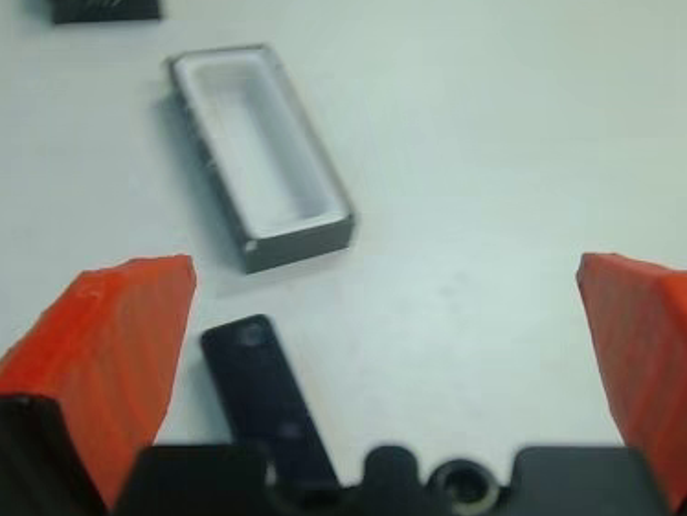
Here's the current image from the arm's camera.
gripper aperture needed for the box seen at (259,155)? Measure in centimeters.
My estimate is 4.8 centimeters.
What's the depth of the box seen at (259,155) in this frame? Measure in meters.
Close to 0.244 meters.
